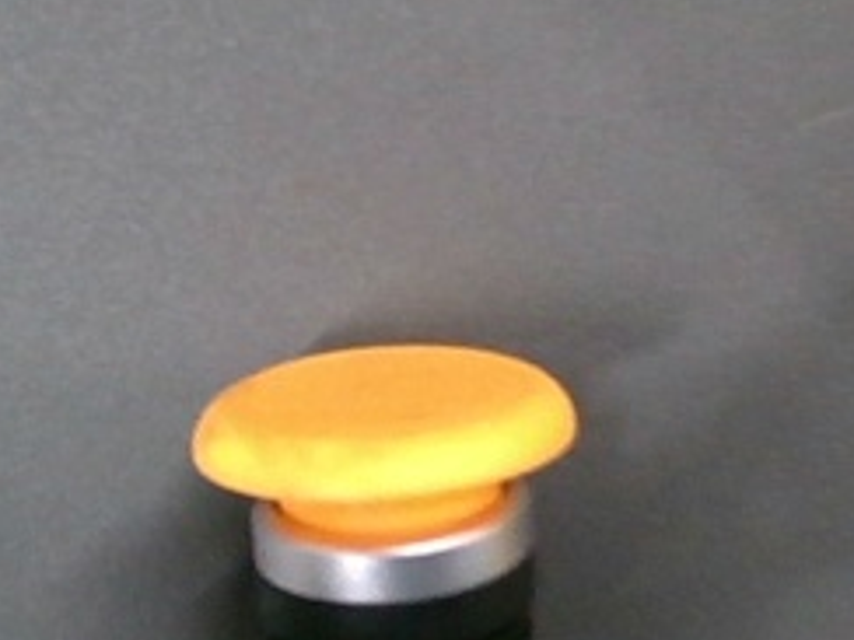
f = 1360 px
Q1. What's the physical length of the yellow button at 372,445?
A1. 3.7 cm

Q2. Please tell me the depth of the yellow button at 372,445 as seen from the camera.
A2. 13.1 cm

